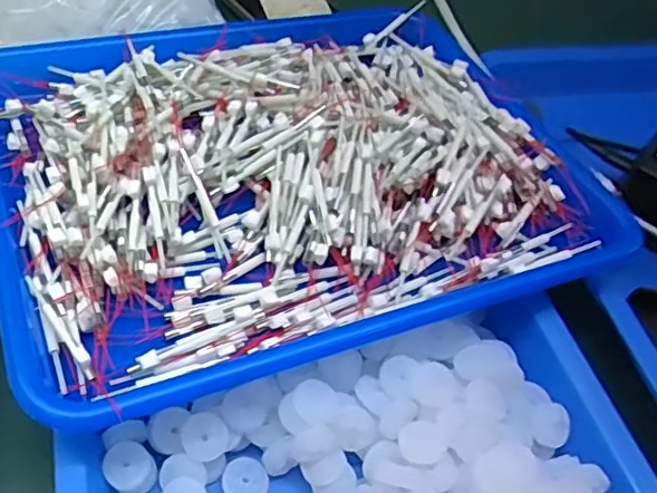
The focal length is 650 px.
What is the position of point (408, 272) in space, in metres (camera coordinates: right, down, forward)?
(0.040, 0.014, 0.347)

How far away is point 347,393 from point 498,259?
0.106 meters

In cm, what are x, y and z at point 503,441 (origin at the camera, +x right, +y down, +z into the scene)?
(7.9, 9.0, 31.8)

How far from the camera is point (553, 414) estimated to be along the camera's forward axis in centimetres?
34.0

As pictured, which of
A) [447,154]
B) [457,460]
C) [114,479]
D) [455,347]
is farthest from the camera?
[447,154]

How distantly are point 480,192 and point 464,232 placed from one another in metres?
0.033

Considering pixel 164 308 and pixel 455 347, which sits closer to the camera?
pixel 164 308

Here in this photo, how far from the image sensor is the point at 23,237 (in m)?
0.296

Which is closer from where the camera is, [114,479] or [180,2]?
[114,479]

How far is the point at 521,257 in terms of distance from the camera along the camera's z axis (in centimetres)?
36.2

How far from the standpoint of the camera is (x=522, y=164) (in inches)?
15.02

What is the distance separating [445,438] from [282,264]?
0.365 feet

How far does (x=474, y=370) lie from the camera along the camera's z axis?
13.25 inches

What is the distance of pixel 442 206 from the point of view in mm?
358

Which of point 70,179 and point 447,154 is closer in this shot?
point 70,179

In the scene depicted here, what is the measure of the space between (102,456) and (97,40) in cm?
24.9

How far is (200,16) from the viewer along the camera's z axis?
42.5 cm

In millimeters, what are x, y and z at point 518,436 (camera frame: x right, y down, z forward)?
(88, 90, 327)

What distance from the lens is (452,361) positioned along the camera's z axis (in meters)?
0.337

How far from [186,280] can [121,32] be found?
0.611 ft

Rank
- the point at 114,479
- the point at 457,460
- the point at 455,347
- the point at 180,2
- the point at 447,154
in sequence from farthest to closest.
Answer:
the point at 180,2 > the point at 447,154 > the point at 455,347 > the point at 457,460 > the point at 114,479

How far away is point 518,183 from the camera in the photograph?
1.290 feet

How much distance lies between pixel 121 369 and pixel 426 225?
0.177m
